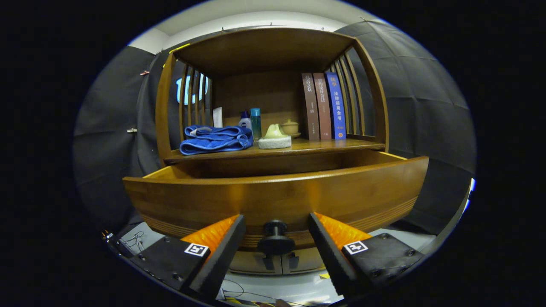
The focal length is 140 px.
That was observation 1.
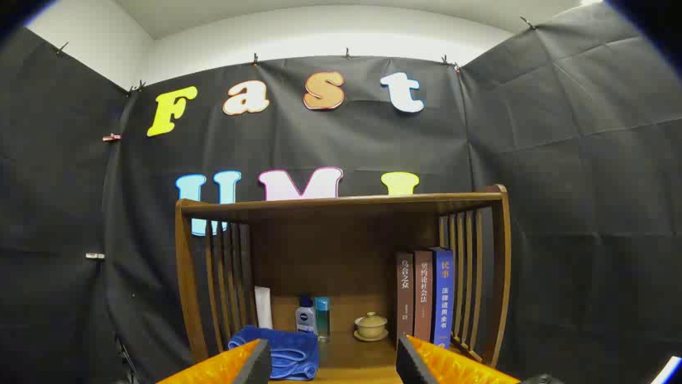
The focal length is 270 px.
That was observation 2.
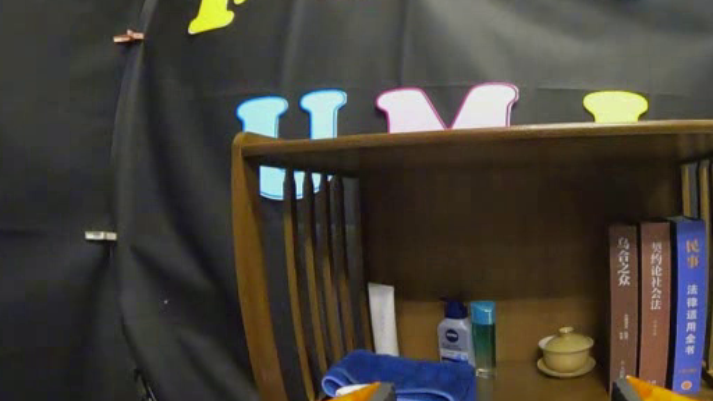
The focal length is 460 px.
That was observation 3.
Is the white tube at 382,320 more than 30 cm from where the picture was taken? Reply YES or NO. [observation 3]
YES
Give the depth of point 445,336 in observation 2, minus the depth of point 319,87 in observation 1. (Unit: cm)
9.3 cm
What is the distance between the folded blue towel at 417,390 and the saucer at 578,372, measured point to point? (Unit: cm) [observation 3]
25.8 cm
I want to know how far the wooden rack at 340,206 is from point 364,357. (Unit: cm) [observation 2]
40.0 cm
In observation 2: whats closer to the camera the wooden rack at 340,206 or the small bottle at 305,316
the wooden rack
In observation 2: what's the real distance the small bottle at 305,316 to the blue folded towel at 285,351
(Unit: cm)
19.8 cm
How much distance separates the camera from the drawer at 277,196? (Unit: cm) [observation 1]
13.6 cm
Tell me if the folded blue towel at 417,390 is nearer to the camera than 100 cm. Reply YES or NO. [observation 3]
YES
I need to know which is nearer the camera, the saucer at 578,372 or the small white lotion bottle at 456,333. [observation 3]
the saucer
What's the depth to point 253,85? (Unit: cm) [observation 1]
53.8 cm
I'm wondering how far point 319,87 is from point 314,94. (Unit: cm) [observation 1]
3.9 cm
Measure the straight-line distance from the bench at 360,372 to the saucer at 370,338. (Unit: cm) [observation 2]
15.7 cm
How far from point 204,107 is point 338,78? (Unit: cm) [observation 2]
69.6 cm
